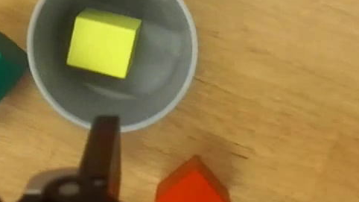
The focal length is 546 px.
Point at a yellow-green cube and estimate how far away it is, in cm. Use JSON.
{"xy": [102, 43], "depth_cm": 29.9}
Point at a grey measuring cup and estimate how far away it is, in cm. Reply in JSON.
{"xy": [160, 75], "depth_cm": 32.8}
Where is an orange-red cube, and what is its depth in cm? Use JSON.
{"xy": [193, 196], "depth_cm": 30.9}
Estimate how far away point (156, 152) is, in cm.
33.9
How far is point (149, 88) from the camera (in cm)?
32.7
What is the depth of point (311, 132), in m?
0.33
